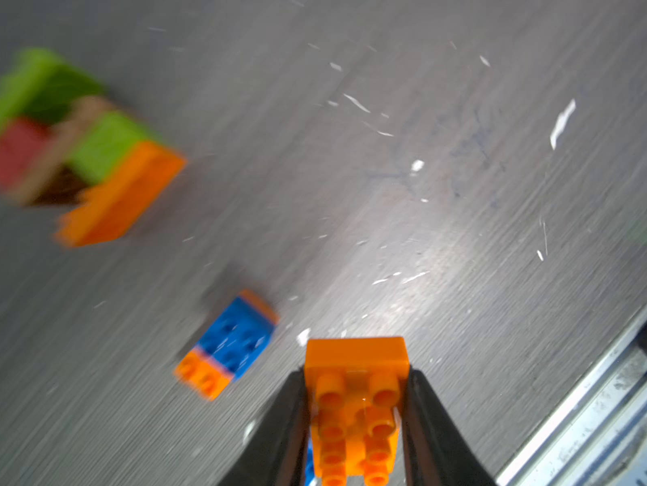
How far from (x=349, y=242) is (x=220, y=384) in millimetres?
111

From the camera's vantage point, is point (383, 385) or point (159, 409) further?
point (159, 409)

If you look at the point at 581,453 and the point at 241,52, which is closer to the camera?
the point at 241,52

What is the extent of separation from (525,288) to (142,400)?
0.917 ft

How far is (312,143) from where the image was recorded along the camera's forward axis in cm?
17.7

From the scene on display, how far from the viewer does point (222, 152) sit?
0.177m

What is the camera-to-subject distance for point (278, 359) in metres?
0.195

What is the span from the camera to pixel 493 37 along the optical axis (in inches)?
6.62

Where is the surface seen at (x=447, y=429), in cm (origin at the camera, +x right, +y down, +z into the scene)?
(3.0, 4.3, 6.5)

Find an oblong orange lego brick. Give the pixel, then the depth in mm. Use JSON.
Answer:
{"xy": [354, 404], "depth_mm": 82}

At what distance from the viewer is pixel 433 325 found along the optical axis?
19.3cm

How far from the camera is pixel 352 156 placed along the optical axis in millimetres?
178

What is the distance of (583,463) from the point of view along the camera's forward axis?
207mm

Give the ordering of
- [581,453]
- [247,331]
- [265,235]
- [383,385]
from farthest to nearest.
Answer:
1. [581,453]
2. [265,235]
3. [247,331]
4. [383,385]

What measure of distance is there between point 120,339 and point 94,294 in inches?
1.22

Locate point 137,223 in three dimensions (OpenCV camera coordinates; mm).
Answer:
(-115, -12, 183)

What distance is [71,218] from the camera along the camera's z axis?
0.506ft

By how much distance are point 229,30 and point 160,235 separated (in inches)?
4.94
